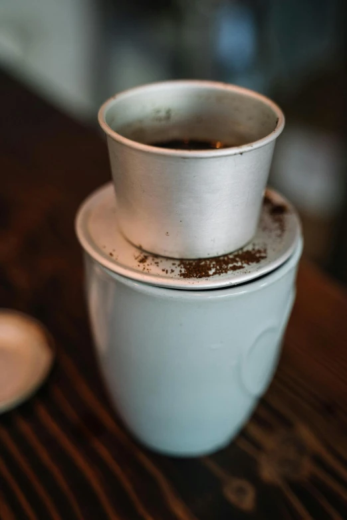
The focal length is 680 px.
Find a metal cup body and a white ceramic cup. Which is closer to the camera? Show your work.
Metal cup body: at (189, 178), depth ≈ 23.0 cm
White ceramic cup: at (189, 353), depth ≈ 25.5 cm
Comparison: 23.0 < 25.5
Closer to the camera: metal cup body
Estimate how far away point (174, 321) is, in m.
0.246
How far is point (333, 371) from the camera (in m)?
0.329
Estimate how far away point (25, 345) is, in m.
0.331
